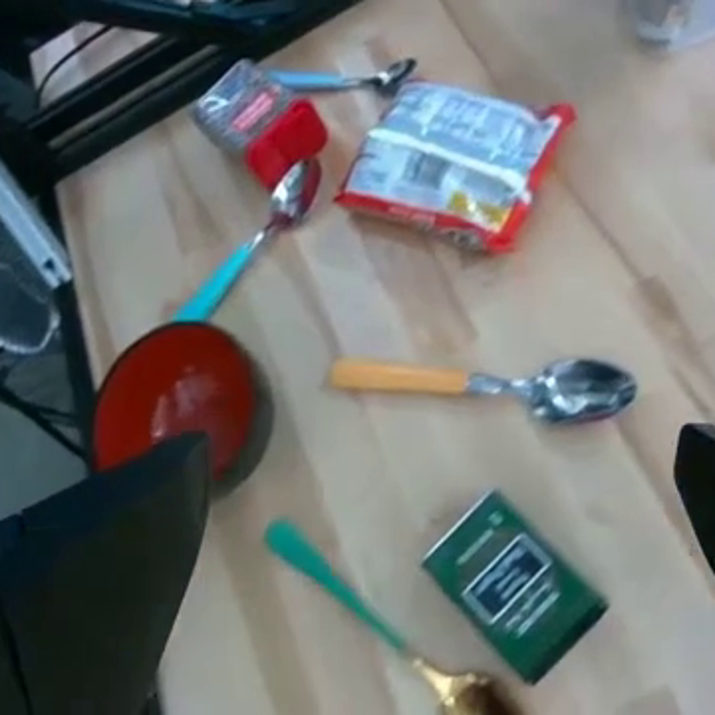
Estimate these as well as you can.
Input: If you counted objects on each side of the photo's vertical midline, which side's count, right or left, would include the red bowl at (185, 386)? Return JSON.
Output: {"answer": "left"}
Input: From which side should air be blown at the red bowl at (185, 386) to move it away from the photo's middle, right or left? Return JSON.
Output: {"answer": "right"}
